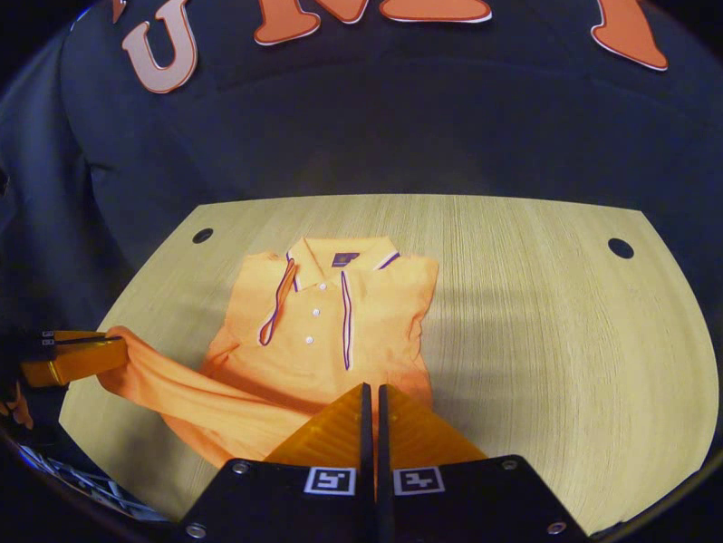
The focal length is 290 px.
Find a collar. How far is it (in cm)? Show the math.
Pixel: (312, 253)
Endpoints: (298, 264), (390, 241)
Apparent size = √((390 - 298)² + (264 - 241)²) = 95 px
Real size ≈ 14.3 cm
Depth = focal length · real size / apparent size = 290 · 14.3 / 95 = 43.7 cm
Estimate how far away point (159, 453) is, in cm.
22.1
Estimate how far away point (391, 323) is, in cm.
33.5
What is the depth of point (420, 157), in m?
0.474
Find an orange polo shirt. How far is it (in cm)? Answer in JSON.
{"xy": [319, 334], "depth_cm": 33.9}
